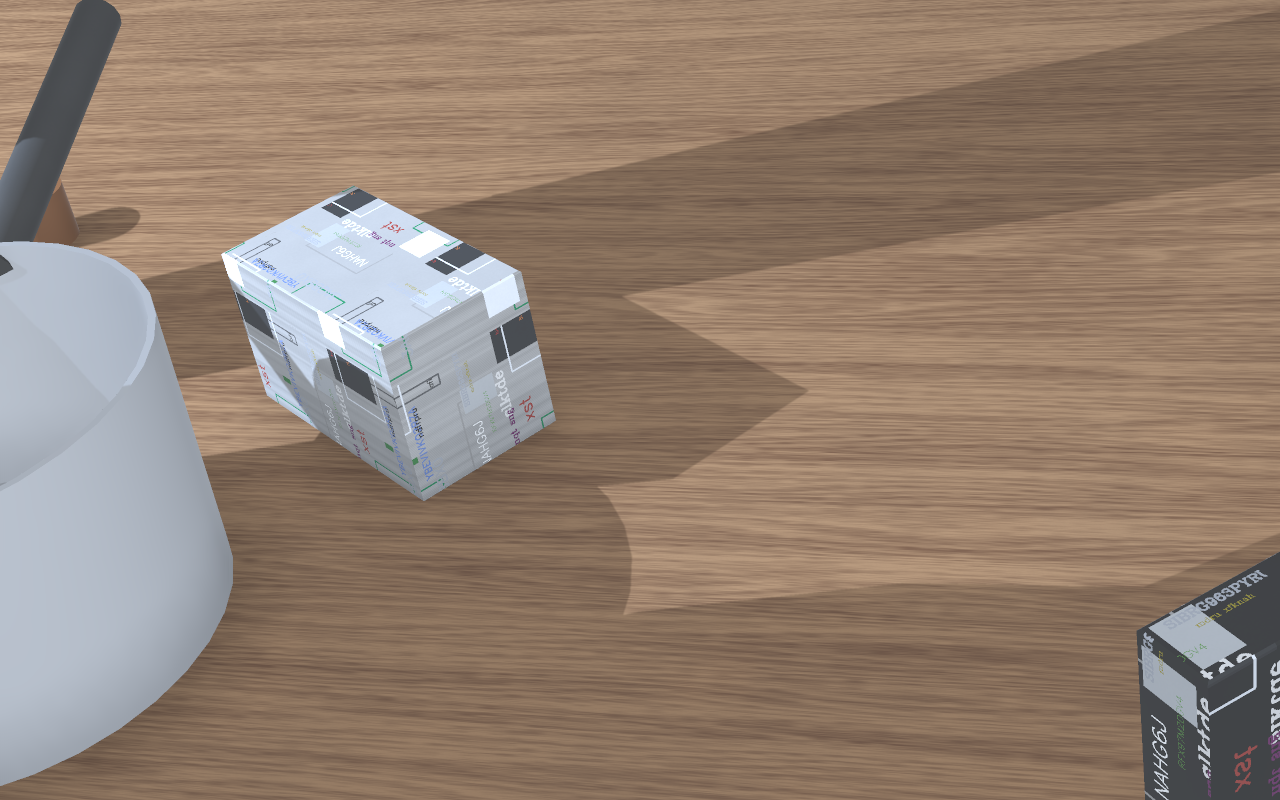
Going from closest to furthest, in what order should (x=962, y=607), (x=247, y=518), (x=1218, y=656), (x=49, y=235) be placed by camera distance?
(x=1218, y=656) → (x=962, y=607) → (x=247, y=518) → (x=49, y=235)

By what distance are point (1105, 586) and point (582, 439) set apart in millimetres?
231

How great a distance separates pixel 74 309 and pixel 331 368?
105 millimetres

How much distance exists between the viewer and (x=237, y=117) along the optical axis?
3.919ft

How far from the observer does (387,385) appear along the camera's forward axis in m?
0.838

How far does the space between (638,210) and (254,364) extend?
0.646ft

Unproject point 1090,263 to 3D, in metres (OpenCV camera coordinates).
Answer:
(0.193, -0.059, 0.929)

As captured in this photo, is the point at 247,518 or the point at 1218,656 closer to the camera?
the point at 1218,656

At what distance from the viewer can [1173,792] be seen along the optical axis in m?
0.623

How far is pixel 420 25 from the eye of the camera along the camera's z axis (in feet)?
4.118

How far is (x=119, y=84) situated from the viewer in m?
1.259

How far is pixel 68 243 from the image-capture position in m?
1.102

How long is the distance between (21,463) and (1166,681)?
0.522 meters

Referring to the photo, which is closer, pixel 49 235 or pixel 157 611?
pixel 157 611

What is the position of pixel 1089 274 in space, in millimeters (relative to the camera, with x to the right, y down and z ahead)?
(192, -54, 922)

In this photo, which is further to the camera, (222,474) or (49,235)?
(49,235)

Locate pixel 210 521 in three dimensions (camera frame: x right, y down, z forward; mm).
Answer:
(-164, 46, 824)

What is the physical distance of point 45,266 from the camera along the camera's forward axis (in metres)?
0.860

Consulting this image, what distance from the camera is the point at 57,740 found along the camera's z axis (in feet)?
2.527

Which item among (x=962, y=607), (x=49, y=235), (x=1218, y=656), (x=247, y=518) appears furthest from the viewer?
(x=49, y=235)

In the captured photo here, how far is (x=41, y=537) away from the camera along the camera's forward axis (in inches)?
28.82

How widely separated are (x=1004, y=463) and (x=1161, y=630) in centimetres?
22.8

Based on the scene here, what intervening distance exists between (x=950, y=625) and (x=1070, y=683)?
5.1 centimetres
